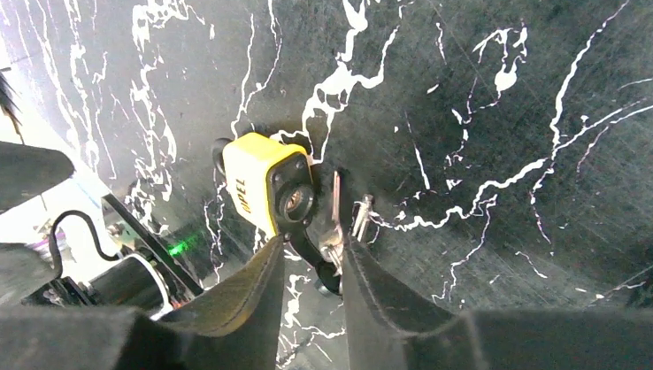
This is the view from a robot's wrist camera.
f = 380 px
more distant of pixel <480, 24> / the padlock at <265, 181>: padlock at <265, 181>
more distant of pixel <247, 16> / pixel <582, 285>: pixel <247, 16>
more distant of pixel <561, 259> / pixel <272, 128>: pixel <272, 128>
